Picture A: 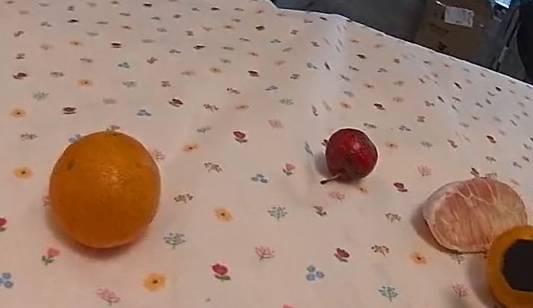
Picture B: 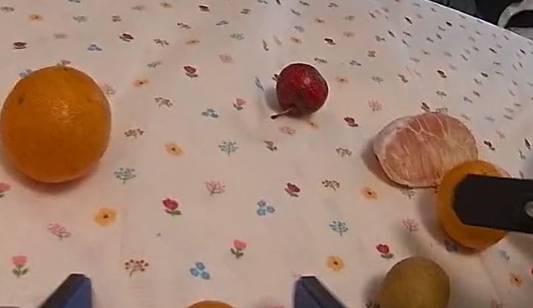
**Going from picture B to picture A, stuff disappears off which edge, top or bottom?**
Bottom.

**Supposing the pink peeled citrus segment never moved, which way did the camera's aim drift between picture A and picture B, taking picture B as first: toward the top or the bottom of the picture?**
The top.

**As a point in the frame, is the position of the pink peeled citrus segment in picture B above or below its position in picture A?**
Above.

